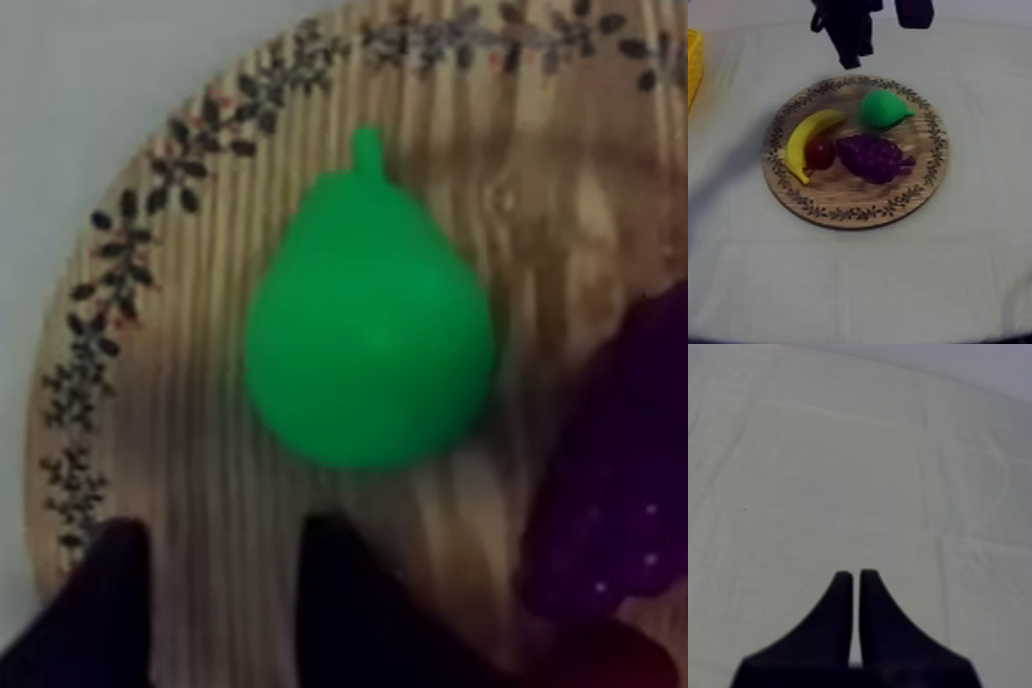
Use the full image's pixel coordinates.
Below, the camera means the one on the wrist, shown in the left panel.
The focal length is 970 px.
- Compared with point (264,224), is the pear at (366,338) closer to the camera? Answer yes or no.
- Yes
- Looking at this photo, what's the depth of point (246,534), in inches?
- 12.3 inches.
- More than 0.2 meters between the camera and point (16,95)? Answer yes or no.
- Yes
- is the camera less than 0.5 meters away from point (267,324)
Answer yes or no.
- Yes
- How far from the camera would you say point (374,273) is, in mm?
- About 250 millimeters from the camera.
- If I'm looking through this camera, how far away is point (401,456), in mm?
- Close to 258 millimeters.
